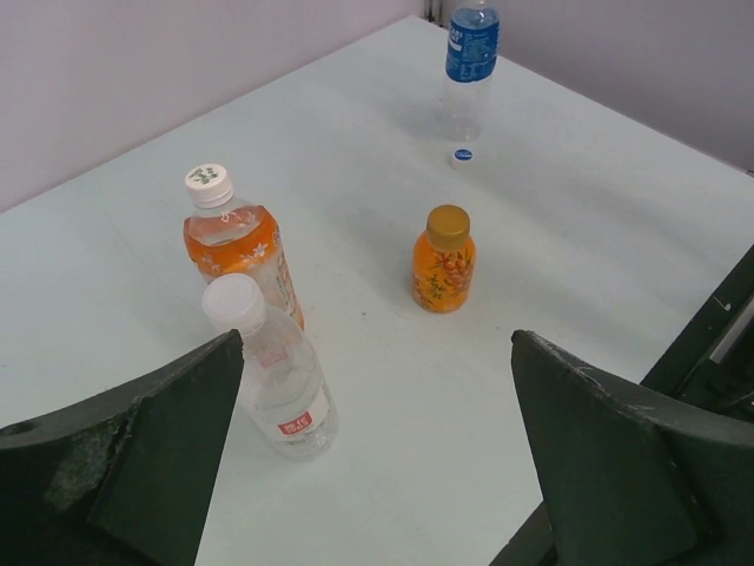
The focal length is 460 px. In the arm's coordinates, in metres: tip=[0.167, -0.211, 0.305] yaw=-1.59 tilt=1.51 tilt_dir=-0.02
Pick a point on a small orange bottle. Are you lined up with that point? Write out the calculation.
Small orange bottle: at (443, 250)
Spot straight below the gripper: (388, 514)
Gap right in the picture ~ 0.056 m
Gap up in the picture ~ 0.205 m
Picture right, in the arm's axes = (cos(yaw), sin(yaw)) = (cos(-1.59), sin(-1.59)) = (-0.019, -1.000)
Picture up, in the arm's axes = (-sin(yaw), cos(yaw)) = (1.000, -0.019)
Move = gap right * picture right + gap up * picture up = 0.056 * (-0.019, -1.000) + 0.205 * (1.000, -0.019) = (0.204, -0.060) m
Goal = tip + move = (0.167, -0.211) + (0.204, -0.060) = (0.371, -0.271) m
Length of the move = sqrt(0.204**2 + (-0.060)**2) = 0.213 m
Lined up (within 0.02 m)? 0.213 >= 0.02, so no
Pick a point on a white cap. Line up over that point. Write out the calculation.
White cap: at (207, 182)
Spot straight below the gripper: (388, 514)
Gap right in the picture ~ -0.115 m
Gap up in the picture ~ 0.167 m
Picture right, in the arm's axes = (cos(yaw), sin(yaw)) = (cos(-1.59), sin(-1.59)) = (-0.019, -1.000)
Picture up, in the arm's axes = (-sin(yaw), cos(yaw)) = (1.000, -0.019)
Move = gap right * picture right + gap up * picture up = -0.115 * (-0.019, -1.000) + 0.167 * (1.000, -0.019) = (0.169, 0.112) m
Goal = tip + move = (0.167, -0.211) + (0.169, 0.112) = (0.336, -0.099) m
Length of the move = sqrt(0.169**2 + 0.112**2) = 0.203 m
Lined up before the move (within 0.02 m)? 0.203 >= 0.02, so no
